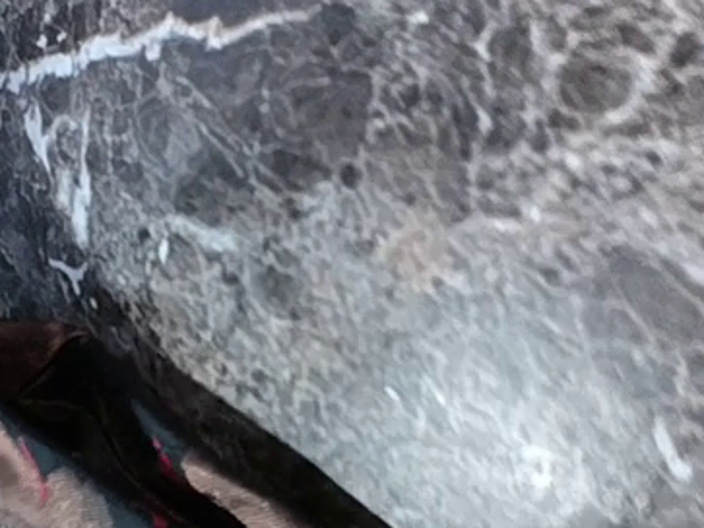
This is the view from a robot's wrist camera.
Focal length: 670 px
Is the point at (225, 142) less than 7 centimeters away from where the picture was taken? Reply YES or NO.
NO
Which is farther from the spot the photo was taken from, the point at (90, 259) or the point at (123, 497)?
The point at (90, 259)
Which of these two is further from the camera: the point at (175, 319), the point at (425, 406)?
The point at (175, 319)
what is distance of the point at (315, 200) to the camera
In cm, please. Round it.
9 centimeters
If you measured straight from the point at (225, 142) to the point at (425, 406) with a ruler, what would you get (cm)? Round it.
5 centimeters
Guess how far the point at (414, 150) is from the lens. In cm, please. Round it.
8 centimeters
